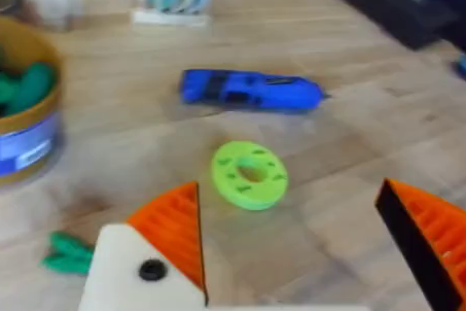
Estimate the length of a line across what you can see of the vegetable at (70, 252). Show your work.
Physical span ≈ 3.2 cm
Endpoints: (63, 272), (76, 236)
Apparent span = √((76 - 63)² + (272 - 236)²) = 38 px
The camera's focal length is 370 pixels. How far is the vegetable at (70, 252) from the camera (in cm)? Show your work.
Depth = focal length × physical span / apparent span = 370 × 3.2 / 38 = 31.2 cm
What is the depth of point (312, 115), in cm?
56.5
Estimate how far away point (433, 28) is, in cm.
78.7
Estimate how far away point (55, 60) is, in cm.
35.1
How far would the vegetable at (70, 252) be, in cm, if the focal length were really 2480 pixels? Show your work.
Depth = focal length × physical span / apparent span = 2480 × 3.2 / 38 = 208.8 cm
